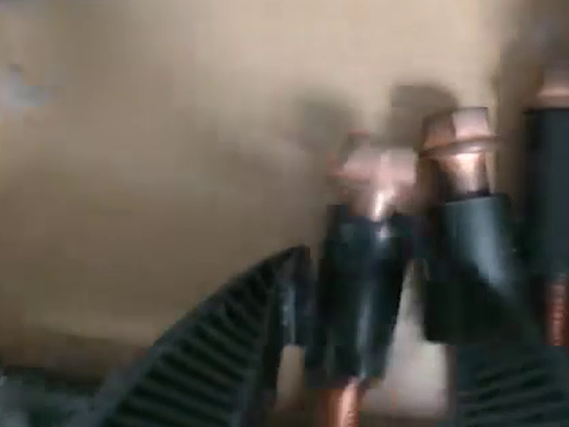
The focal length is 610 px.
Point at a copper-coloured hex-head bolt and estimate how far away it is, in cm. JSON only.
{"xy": [458, 136], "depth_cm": 13.0}
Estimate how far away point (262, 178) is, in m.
0.144
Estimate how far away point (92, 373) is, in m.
0.136
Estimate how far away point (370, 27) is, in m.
0.149
